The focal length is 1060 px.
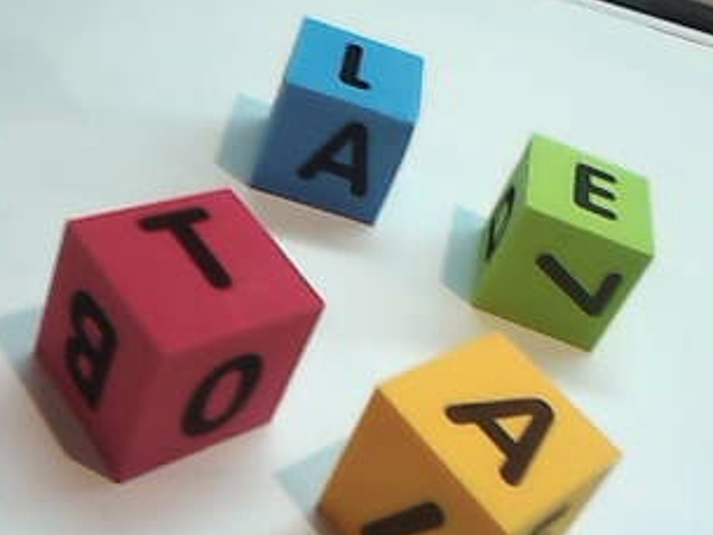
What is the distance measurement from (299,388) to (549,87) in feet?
0.901

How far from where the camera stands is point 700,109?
0.593m

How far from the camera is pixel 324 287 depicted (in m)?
0.375

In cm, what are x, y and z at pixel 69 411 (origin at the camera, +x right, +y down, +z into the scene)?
(-7.8, 3.9, 30.5)

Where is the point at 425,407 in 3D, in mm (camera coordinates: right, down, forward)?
(18, 36, 278)

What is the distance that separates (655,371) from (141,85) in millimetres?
231

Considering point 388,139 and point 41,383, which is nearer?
point 41,383

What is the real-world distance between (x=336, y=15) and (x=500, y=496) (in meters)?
0.326

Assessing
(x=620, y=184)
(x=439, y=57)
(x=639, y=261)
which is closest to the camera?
(x=639, y=261)

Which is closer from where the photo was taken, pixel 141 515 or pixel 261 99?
pixel 141 515

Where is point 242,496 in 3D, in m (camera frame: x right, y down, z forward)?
(-0.031, 0.062, 0.303)

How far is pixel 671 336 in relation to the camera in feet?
1.387

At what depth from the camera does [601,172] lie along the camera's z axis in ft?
1.308

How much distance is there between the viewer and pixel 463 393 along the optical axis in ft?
0.940

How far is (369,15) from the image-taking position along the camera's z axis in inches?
21.34

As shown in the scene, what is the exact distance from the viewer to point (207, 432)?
0.303 m

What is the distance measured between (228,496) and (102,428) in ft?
0.128

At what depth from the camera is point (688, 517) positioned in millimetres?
351

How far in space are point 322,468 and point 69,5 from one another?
24.4 centimetres

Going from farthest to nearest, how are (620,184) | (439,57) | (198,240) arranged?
(439,57) → (620,184) → (198,240)

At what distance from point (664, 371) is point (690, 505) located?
6.3 cm

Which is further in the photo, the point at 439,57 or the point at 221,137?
the point at 439,57

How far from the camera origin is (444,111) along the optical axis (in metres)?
0.494
